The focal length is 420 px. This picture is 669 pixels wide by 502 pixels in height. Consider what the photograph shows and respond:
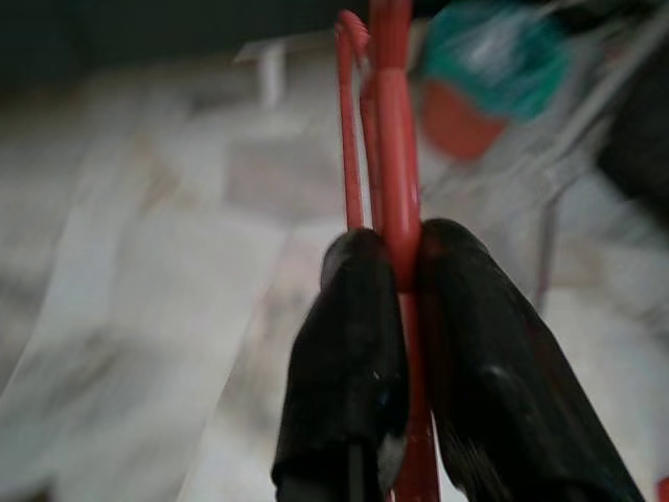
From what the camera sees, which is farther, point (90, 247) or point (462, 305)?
point (90, 247)

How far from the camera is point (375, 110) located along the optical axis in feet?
0.307

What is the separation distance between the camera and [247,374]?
28.50 inches

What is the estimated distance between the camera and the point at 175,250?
83.5 centimetres

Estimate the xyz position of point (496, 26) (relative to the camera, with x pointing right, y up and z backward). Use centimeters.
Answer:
(34.2, 46.1, -88.2)

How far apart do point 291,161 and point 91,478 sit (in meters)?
0.690

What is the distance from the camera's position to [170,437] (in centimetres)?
65.8

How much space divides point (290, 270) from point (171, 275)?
227 millimetres

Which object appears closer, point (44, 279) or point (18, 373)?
point (18, 373)

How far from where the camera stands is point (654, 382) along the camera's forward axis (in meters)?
0.802

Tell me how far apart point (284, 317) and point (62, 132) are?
2.268 ft

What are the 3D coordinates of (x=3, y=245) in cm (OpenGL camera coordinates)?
(-65.1, 0.0, -82.4)

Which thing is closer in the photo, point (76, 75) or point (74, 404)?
point (74, 404)

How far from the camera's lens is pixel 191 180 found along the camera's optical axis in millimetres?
917

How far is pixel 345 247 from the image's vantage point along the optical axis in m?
0.085

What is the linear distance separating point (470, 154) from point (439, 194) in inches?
5.04

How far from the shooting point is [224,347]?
2.458 feet
